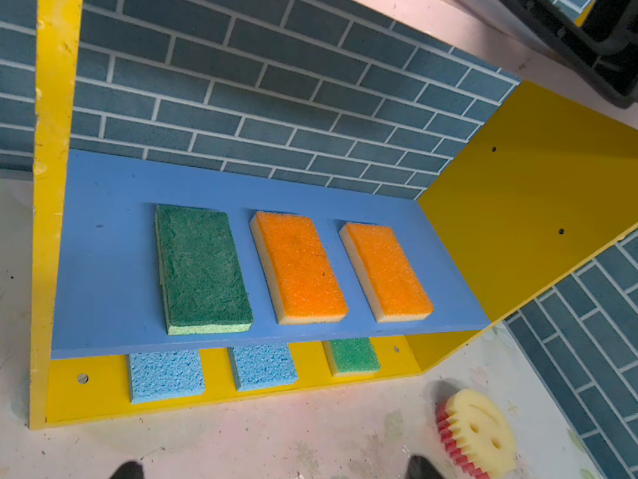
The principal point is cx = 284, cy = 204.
Operator: pos of the big green sponge relative to cam, x right, y down, z forward, in centimeters
Robot: (-5.9, 2.5, 34.8)
